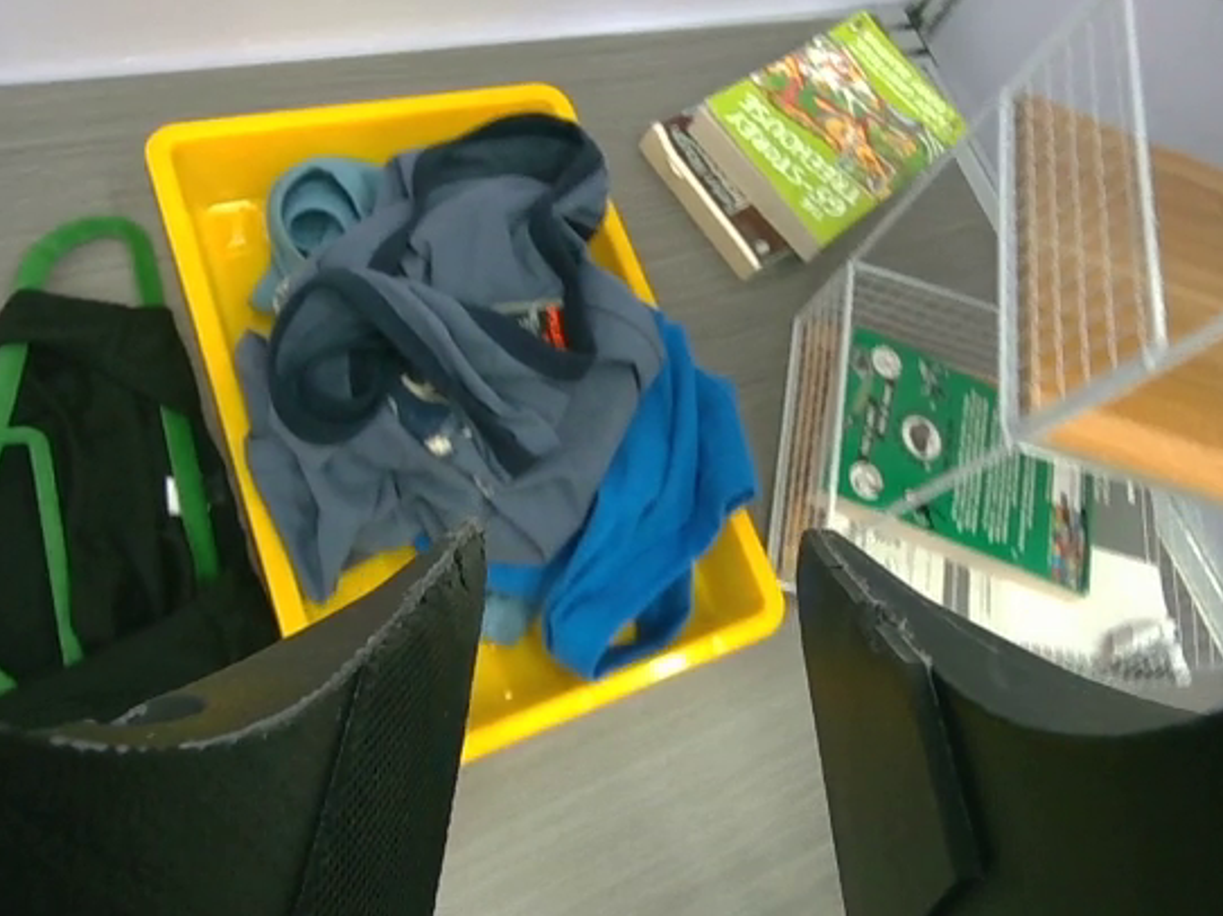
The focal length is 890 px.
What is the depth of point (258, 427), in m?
0.422
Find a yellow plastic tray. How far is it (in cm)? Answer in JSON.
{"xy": [213, 170], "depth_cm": 50.0}
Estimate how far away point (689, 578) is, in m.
0.495
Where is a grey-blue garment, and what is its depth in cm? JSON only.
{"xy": [400, 314], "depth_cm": 40.9}
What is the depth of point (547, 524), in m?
0.436
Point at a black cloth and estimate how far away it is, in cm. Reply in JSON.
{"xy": [104, 362], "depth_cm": 46.3}
